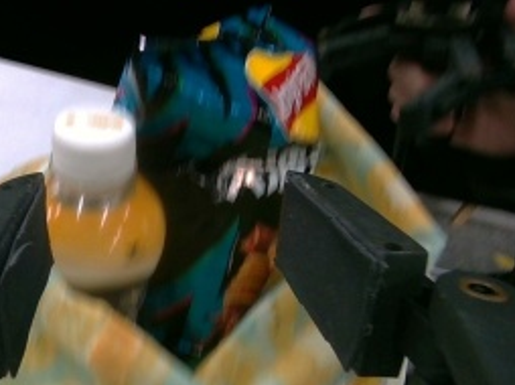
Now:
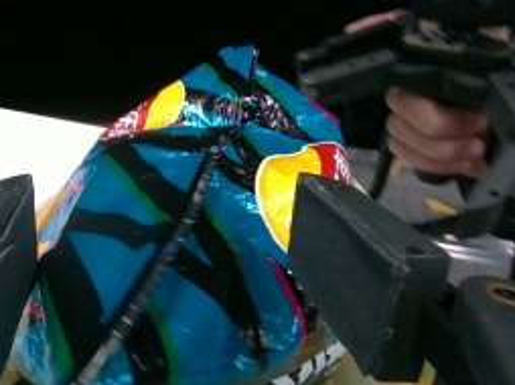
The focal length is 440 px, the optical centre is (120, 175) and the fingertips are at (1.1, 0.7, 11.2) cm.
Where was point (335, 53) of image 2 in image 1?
[348, 28]
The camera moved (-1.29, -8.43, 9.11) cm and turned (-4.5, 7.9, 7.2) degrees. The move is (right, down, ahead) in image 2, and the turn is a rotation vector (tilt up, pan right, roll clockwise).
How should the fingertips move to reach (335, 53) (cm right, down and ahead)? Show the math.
In image 1: (348, 28)
Lens distortion: small
With the camera's turn undone = (348, 28) rotated by (4.5, -7.9, -7.2) degrees = (260, -25)
Disparity in y = -25 − 53 = -78 px
Pixels from centre = -25 − 175 = -200 px
Depth = (focal length × move down − pixels from centre × move ahead) ÷ disparity = (440 × (-8.43) − (-200) × 9.11) ÷ (-78) = (-3709.2 − (-1822)) ÷ (-78) = -1887.2 ÷ (-78) = 24.2 cm
Right of the camera = (x − centre x) × depth ÷ focal length = (335 − 120) × 24.2 ÷ 440 = 11.8 cm
Down from the camera = (y − centre y) × depth ÷ focal length = (53 − 175) × 24.2 ÷ 440 = -6.7 cm
From the fingertips = (right, down, depth) − fingertips = (11.8, -6.7, 24.2) − (1.1, 0.7, 11.2) = (10.7, -7.4, 13.0) cm
Would the fingertips close on that exact spot? no
